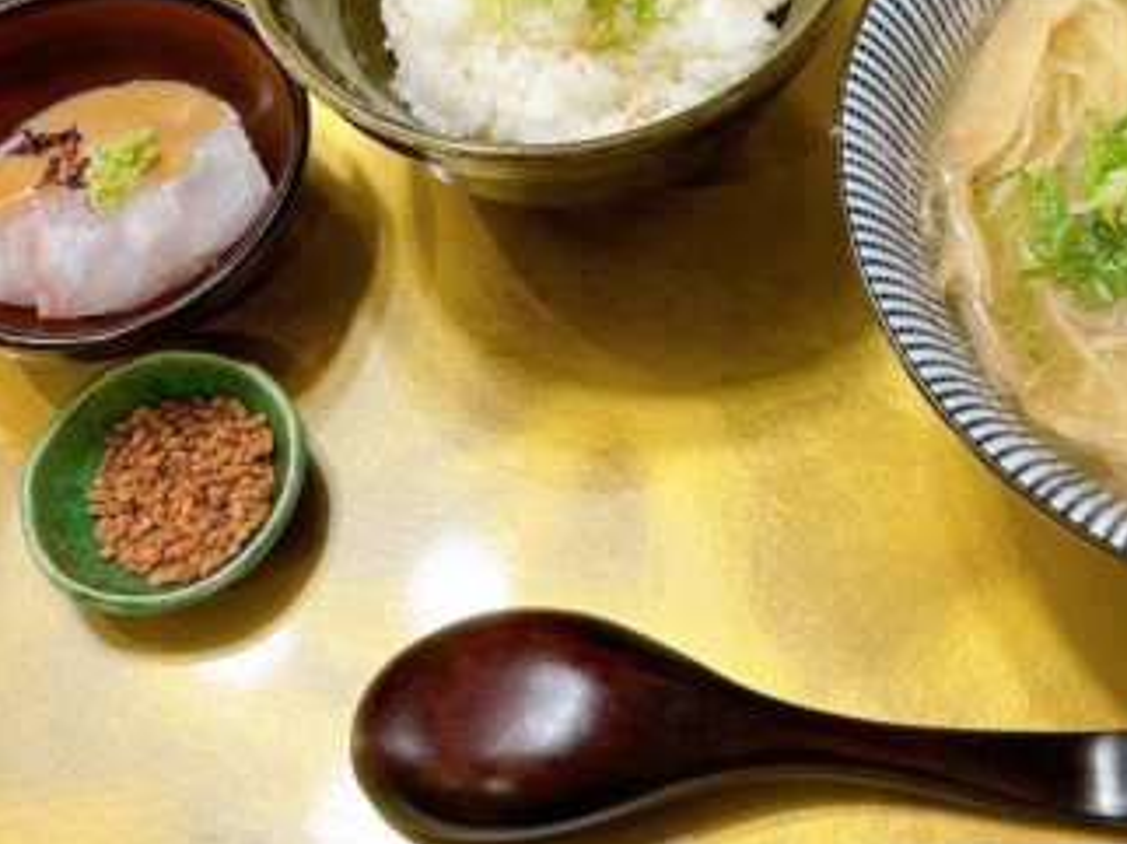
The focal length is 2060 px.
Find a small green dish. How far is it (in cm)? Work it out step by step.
Location: (85, 453)
Edge pixels: (33, 558), (274, 383)
Size in pixels = sqrt((274 - 33)^2 + (558 - 383)^2) = 298 px
Actual size ≈ 6.6 cm
Distance = focal length * actual size / size in pixels = 2060 * 6.6 / 298 = 45.6 cm
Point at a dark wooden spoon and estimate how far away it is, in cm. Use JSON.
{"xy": [677, 737], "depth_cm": 42.7}
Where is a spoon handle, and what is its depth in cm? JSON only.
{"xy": [988, 765], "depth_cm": 42.7}
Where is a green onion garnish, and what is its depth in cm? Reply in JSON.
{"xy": [1125, 211], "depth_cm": 46.8}
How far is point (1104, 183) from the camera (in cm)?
46.6
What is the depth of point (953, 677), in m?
0.447
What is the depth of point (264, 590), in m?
0.459
